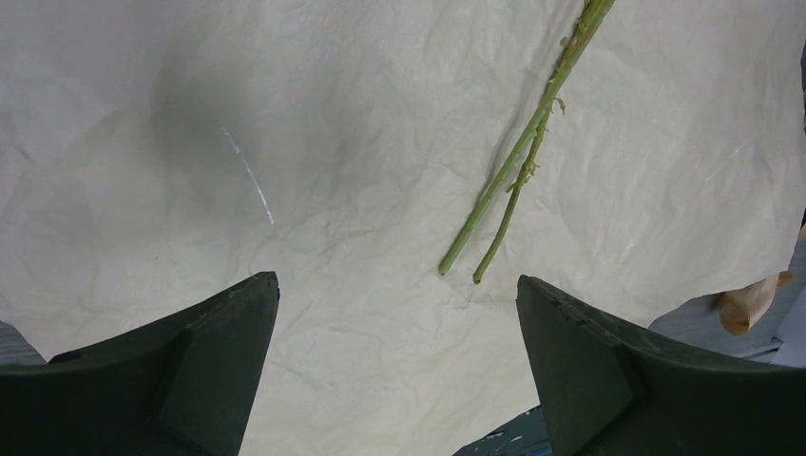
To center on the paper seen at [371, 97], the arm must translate left.
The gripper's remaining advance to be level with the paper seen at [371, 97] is 8.1 centimeters.
